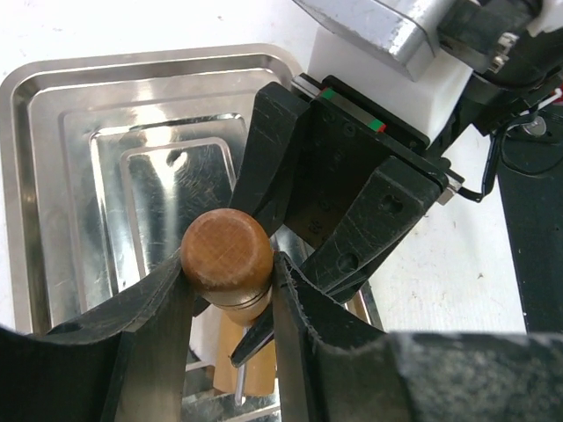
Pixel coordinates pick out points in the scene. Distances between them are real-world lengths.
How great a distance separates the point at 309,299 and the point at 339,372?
0.158 feet

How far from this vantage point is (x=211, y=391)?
0.268 meters

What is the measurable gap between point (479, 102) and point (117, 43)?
29.4 cm

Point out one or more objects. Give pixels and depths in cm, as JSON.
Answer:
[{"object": "wooden rolling pin handle", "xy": [226, 251], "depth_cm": 11.2}, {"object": "metal tray", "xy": [52, 88], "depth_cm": 30.2}]

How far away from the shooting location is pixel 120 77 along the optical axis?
32.1 centimetres

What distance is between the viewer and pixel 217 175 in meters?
0.319

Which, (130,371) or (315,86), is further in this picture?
(315,86)

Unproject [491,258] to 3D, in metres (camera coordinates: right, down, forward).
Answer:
(0.191, 0.044, 0.365)

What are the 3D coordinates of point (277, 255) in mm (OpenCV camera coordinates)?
(-2, 16, 135)

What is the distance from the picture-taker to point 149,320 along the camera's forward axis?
7.9 cm

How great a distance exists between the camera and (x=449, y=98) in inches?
5.41

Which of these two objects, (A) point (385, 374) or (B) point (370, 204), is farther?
(B) point (370, 204)

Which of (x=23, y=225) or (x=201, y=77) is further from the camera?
(x=201, y=77)

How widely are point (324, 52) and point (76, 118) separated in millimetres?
236

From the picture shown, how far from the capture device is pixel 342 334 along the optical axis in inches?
2.89

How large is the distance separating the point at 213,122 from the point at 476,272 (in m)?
0.271

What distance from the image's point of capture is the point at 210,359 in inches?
10.76

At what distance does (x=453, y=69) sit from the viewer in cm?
12.5
